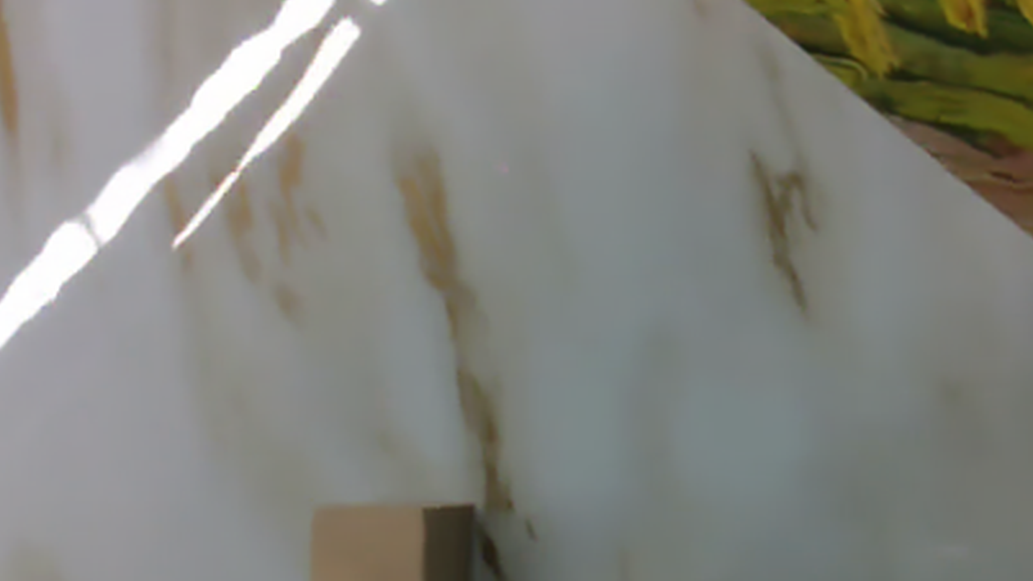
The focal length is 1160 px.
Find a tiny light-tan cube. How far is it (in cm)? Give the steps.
Pixel: (386, 551)
Opposite edges: (312, 568), (468, 568)
Size in pixels = 468 − 312 = 156 px
Real size ≈ 3.9 cm
Distance = focal length × real size / size in pixels = 1160 × 3.9 / 156 = 29.0 cm
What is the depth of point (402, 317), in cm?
31.9
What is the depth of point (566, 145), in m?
0.311
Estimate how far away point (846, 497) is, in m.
0.287
